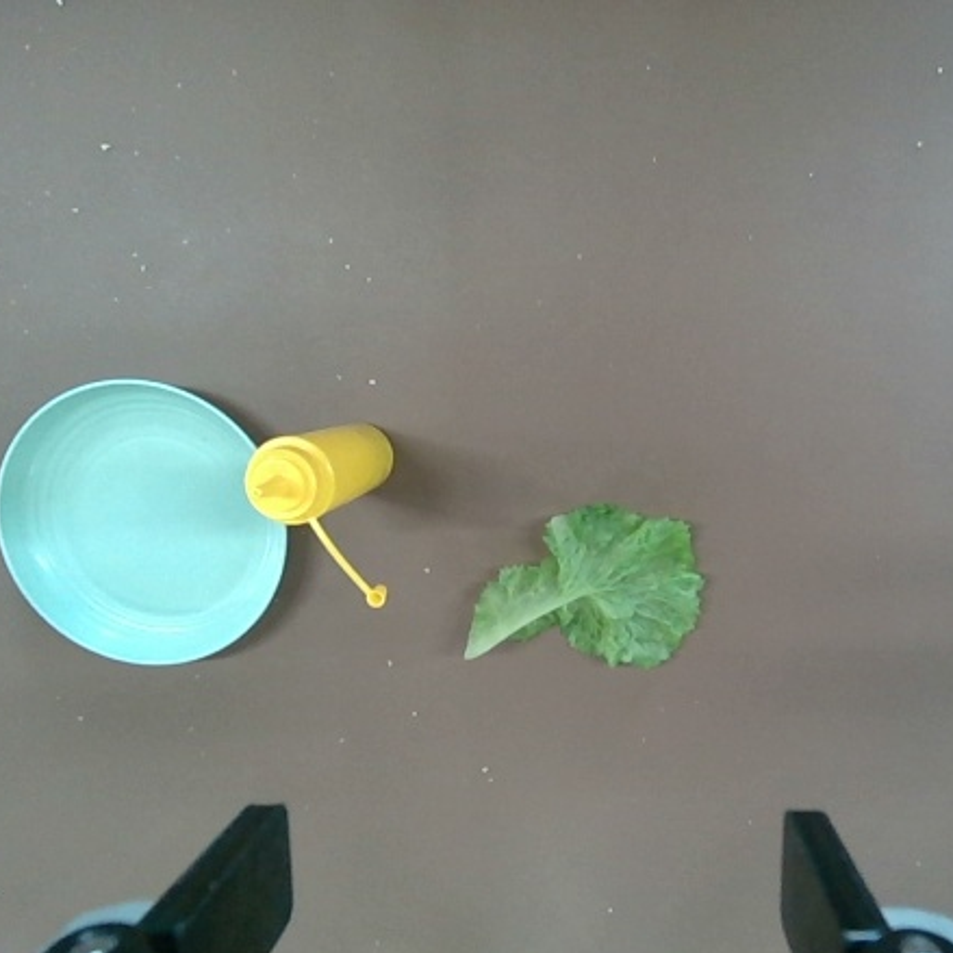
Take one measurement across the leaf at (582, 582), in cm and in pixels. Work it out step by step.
Real size ≈ 14.1 cm
Edge pixels: (497, 578), (699, 588)
Size in pixels = sqrt((699 - 497)^2 + (588 - 578)^2) = 202 px
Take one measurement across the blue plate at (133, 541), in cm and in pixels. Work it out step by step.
Real size ≈ 19.9 cm
Edge pixels: (85, 384), (188, 661)
Size in pixels = sqrt((188 - 85)^2 + (661 - 384)^2) = 296 px
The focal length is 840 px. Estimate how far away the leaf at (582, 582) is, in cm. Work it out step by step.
Distance from the camera = focal length * real size / size in pixels = 840 * 14.1 / 202 = 58.6 cm
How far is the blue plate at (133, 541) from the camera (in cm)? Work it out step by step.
Distance from the camera = focal length * real size / size in pixels = 840 * 19.9 / 296 = 56.5 cm
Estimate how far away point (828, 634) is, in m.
0.609
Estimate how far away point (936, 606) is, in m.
0.605
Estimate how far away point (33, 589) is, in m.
0.578
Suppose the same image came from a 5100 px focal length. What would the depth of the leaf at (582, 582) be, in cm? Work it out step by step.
Distance from the camera = focal length * real size / size in pixels = 5100 * 14.1 / 202 = 356.0 cm
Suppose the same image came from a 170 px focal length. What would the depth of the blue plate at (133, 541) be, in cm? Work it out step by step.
Distance from the camera = focal length * real size / size in pixels = 170 * 19.9 / 296 = 11.4 cm
